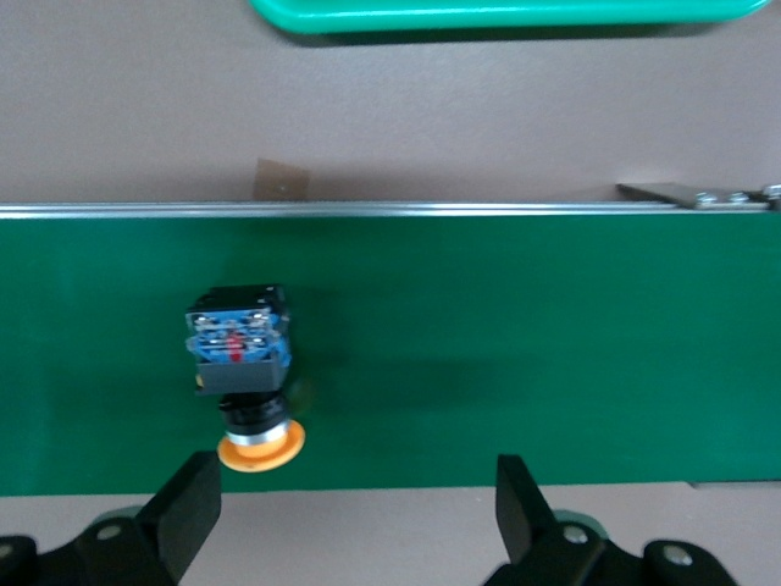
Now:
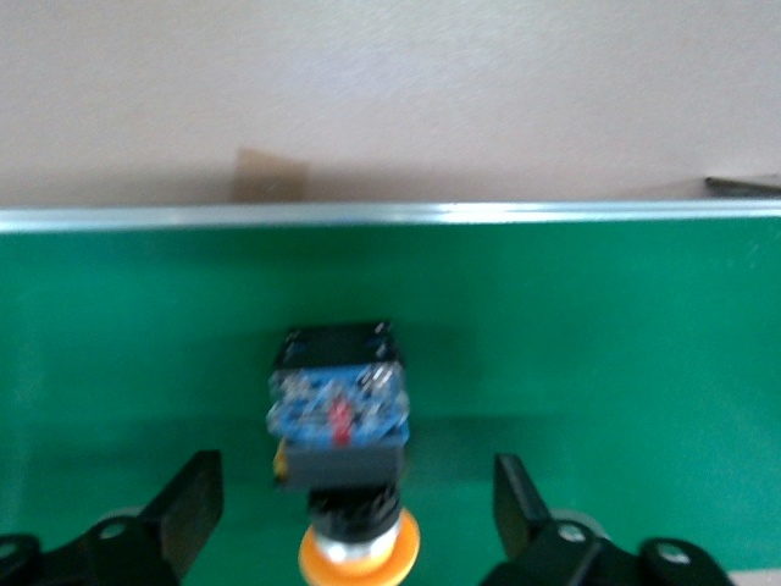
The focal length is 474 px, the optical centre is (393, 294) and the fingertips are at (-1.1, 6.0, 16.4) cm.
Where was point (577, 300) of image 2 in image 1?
[498, 273]
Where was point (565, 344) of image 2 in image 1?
[490, 305]
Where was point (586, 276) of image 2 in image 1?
[503, 256]
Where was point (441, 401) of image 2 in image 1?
[394, 347]
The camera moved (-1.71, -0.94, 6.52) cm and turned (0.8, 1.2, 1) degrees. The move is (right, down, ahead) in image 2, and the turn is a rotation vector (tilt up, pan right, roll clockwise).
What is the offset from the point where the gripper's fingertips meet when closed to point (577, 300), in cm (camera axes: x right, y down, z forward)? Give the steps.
In image 1: (498, 273)
Lens distortion: small
With the camera's turn undone = (498, 273) rotated by (-0.8, -1.2, -1) degrees = (487, 278)
Parallax in x = 487 - 577 = -90 px
Pixels from centre = 487 - 393 = 94 px
Depth = (focal length × move right - pixels from centre × move ahead) / parallax = (474 × (-1.71) - 94 × 6.52) / (-90) = (-810.54 - 612.88) / (-90) = -1423.42 / (-90) = 15.8 cm
Right of the camera = (x - centre x) × depth / focal length = (577 - 393) × 15.8 / 474 = 6.1 cm
Down from the camera = (y - centre y) × depth / focal length = (300 - 294) × 15.8 / 474 = 0.2 cm
From the fingertips = (right, down, depth) - fingertips = (6.1, 0.2, 15.8) - (-1.1, 6.0, 16.4) = (7.2, -5.8, -0.6) cm
Between the fingers? no
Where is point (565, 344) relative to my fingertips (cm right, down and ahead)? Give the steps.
In image 1: (490, 305)
Lens distortion: small
With the camera's turn undone = (490, 305) rotated by (-0.8, -1.2, -1) degrees = (480, 310)
Parallax in x = 480 - 565 = -85 px
Pixels from centre = 480 - 393 = 87 px
Depth = (focal length × move right - pixels from centre × move ahead) / parallax = (474 × (-1.71) - 87 × 6.52) / (-85) = (-810.54 - 567.24) / (-85) = -1377.78 / (-85) = 16.2 cm
Right of the camera = (x - centre x) × depth / focal length = (565 - 393) × 16.2 / 474 = 5.9 cm
Down from the camera = (y - centre y) × depth / focal length = (344 - 294) × 16.2 / 474 = 1.7 cm
From the fingertips = (right, down, depth) - fingertips = (5.9, 1.7, 16.2) - (-1.1, 6.0, 16.4) = (7.0, -4.3, -0.2) cm
Between the fingers? no
